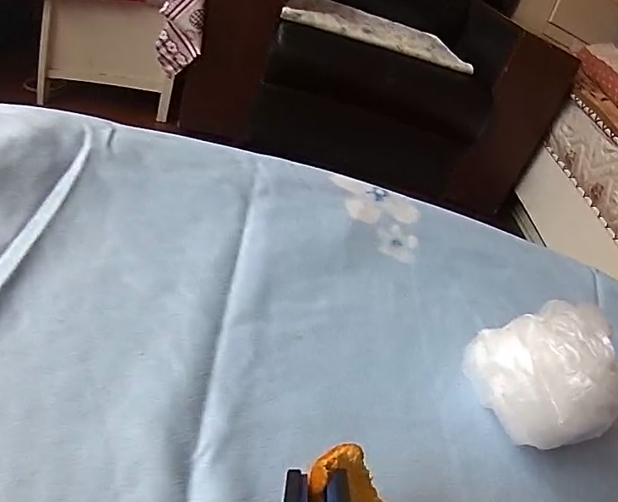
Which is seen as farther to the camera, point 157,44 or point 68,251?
point 157,44

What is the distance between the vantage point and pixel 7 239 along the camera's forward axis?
192 millimetres

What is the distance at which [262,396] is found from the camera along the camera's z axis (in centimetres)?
17.5

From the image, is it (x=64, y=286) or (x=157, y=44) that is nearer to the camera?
(x=64, y=286)

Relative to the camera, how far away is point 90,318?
0.583 ft

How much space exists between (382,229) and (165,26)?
108.8 cm

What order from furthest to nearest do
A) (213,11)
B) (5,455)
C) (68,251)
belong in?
1. (213,11)
2. (68,251)
3. (5,455)

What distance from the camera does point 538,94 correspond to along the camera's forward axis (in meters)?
1.22

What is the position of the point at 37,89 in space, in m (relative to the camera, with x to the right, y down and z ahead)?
(-0.786, -0.511, 1.344)

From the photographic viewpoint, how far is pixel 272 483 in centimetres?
15.0

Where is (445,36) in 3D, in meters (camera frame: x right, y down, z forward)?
(0.421, -0.702, 1.532)

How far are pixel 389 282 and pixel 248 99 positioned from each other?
3.611 feet

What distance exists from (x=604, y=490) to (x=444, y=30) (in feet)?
5.25

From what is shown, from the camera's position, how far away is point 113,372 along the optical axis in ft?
0.54

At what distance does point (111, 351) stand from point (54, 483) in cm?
5.3

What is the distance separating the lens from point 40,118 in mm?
242

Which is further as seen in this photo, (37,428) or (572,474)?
(572,474)

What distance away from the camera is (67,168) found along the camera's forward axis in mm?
228

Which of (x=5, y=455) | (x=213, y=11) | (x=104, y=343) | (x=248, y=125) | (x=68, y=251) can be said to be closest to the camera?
(x=5, y=455)

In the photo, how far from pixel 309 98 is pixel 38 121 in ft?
3.44

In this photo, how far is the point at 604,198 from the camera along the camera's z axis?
1045mm

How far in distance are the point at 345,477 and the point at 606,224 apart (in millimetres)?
1123

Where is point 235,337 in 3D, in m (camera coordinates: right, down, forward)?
(-0.028, 0.032, 0.192)
